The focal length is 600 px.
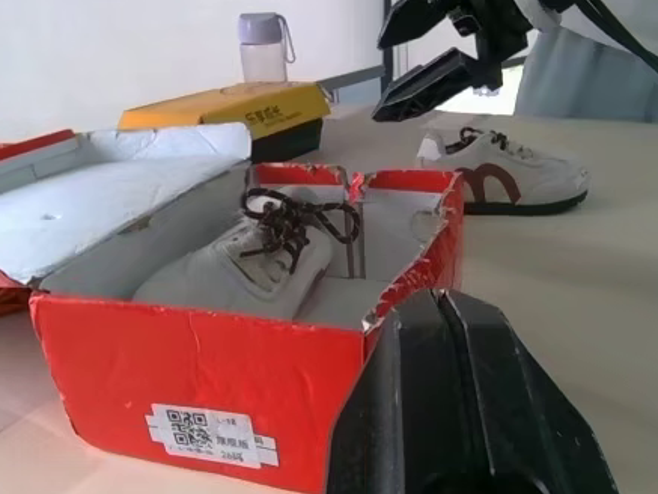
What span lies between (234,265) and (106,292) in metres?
0.058

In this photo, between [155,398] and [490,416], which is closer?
[490,416]

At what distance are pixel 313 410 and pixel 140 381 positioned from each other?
0.071 metres

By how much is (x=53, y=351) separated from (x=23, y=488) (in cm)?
5.6

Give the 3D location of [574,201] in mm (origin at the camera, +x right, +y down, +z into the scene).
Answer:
(202, -38, 469)

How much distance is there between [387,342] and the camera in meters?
0.076

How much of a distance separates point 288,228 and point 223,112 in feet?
0.965

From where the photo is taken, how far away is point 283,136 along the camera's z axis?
0.643 meters

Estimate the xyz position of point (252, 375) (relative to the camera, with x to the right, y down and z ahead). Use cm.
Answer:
(-2.5, 4.4, 20.1)

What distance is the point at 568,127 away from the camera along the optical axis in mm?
762

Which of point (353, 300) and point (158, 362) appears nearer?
point (158, 362)

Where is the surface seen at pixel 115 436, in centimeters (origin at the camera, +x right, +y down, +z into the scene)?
(-8.6, 7.7, 24.3)

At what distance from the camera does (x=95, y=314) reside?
0.720 ft

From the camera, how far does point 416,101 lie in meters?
0.414

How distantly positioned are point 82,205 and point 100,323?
0.394 ft

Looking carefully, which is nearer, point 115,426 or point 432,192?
point 115,426

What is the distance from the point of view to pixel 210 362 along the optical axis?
0.207 m

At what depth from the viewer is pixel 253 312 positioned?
0.280 m

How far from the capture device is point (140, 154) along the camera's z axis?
420mm

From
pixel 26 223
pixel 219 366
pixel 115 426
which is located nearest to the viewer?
pixel 219 366

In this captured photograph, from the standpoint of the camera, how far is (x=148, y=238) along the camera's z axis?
30.0cm

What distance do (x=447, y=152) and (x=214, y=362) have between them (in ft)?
1.054

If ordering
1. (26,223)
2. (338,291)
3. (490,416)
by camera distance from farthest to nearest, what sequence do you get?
(338,291), (26,223), (490,416)
